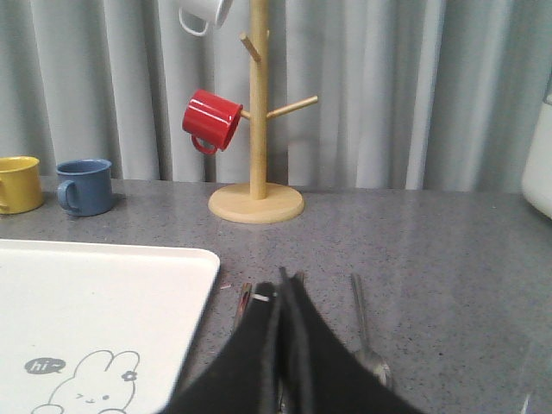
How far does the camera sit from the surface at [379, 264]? 49.7 centimetres or so.
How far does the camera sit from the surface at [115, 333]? 37.7 centimetres or so.
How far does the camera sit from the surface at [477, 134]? 70.2 centimetres or so.
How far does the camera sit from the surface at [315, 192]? 72.5 centimetres or so.
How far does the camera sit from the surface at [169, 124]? 74.6 centimetres or so.
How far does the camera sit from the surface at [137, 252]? 50.3 centimetres or so.
